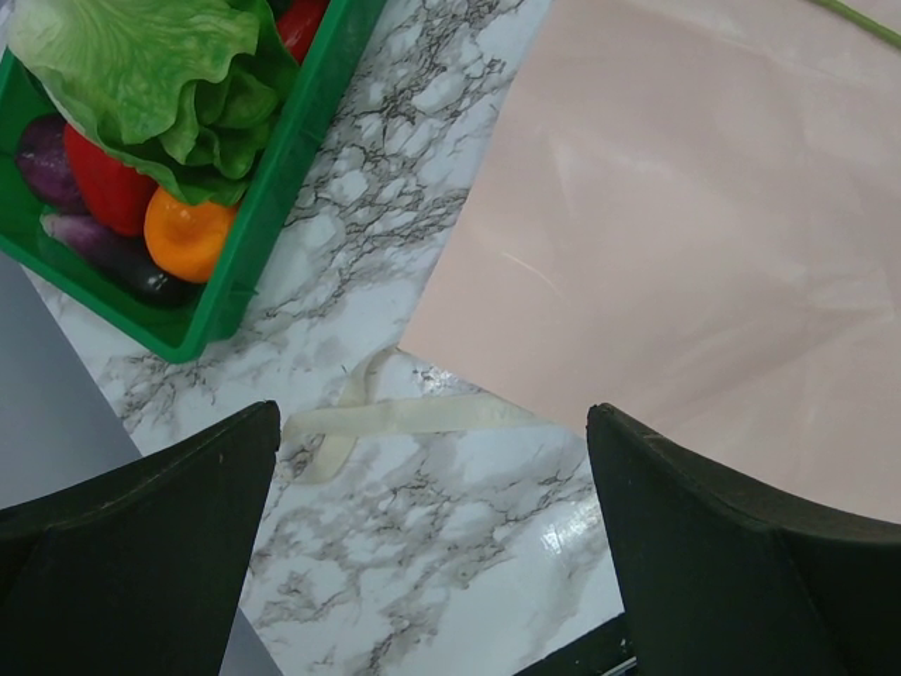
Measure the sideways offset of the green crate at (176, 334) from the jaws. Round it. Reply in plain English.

Seen from the wrist camera, the green crate at (176, 334) is offset from the fingertips by 0.20 meters left.

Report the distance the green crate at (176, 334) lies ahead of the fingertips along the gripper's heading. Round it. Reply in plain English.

To be level with the green crate at (176, 334), the gripper must still advance 0.19 meters.

